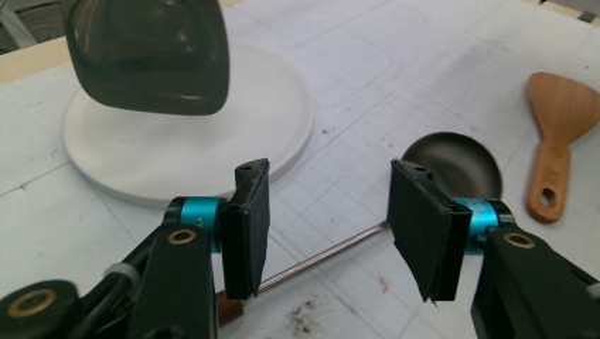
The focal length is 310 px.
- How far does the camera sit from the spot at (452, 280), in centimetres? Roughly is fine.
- 7cm
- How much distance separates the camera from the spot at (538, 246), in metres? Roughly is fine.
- 0.06m
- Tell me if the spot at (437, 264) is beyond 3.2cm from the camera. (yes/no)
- yes
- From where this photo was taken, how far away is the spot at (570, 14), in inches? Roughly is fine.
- 21in
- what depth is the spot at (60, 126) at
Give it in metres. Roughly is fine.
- 0.25m
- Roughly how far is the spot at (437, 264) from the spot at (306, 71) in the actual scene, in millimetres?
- 287mm
